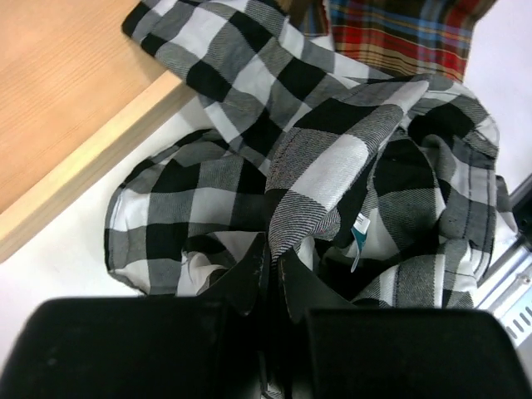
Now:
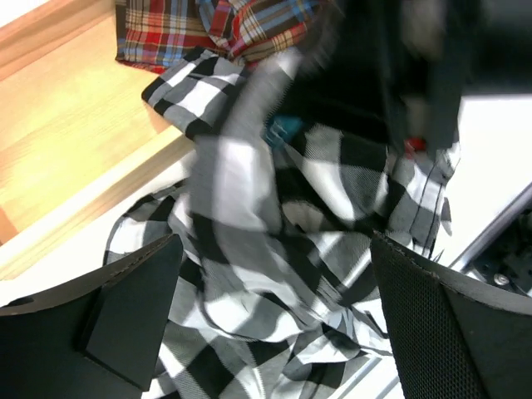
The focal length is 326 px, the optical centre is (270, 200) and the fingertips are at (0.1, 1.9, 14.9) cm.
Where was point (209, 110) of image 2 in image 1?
[214, 49]
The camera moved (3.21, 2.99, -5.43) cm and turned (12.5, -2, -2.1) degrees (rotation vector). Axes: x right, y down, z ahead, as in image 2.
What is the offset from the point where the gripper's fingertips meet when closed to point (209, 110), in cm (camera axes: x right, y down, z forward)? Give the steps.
Same point in image 1: (214, 49)
Lens distortion: small
Without the rotation = (214, 49) rotated by (-12.5, 2, 2.1) degrees = (233, 128)
Shift in x = 233 - 209 = 24 px
Pixels from centre = 233 - 270 = -37 px
Depth = (focal length * move right - pixels from centre * move ahead) / shift = (326 * 3.21 - (-37) * (-5.43)) / 24 = (1046.46 - 200.91) / 24 = 845.55 / 24 = 35.2 cm
Right of the camera = (x - centre x) * depth / focal length = (209 - 270) * 35.2 / 326 = -6.6 cm
Down from the camera = (y - centre y) * depth / focal length = (110 - 200) * 35.2 / 326 = -9.7 cm
Offset = (right, down, depth) - fingertips = (-6.6, -9.7, 35.2) - (0.1, 1.9, 14.9) = (-6.7, -11.6, 20.3) cm
Between the fingers? no
